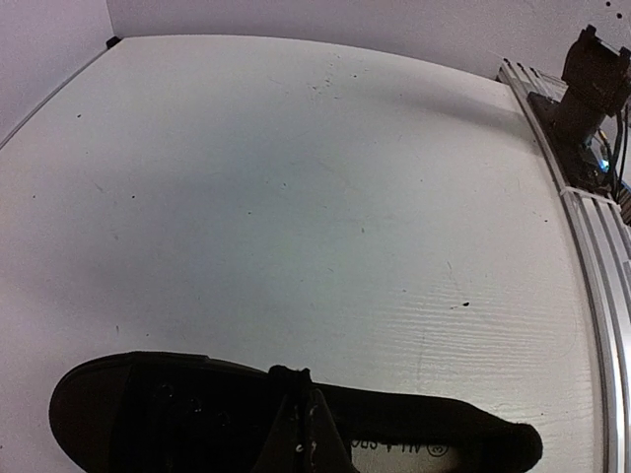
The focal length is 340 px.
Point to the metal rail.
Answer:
(601,256)

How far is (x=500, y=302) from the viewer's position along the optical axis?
22.4 cm

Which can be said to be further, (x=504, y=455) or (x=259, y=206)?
(x=259, y=206)

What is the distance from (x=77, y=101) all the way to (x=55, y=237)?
0.255 metres

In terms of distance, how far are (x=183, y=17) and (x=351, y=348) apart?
60.9cm

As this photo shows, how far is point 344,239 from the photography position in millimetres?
254

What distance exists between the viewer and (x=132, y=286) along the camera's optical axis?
22.2cm

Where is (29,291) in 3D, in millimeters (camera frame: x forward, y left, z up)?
(210, 231, -51)

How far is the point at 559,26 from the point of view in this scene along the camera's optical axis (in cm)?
37.3

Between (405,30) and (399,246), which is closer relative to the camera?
(399,246)

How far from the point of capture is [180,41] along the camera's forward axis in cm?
48.0

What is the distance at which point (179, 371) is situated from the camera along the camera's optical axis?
0.513ft

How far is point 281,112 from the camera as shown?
0.350 metres

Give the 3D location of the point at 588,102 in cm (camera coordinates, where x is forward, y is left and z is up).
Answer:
(27.9, -33.1, 15.0)

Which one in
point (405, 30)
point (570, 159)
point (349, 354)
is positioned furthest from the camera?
point (405, 30)

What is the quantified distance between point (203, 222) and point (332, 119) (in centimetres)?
18.0

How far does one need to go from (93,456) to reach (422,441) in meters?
0.171

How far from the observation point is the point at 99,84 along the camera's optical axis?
0.404 meters
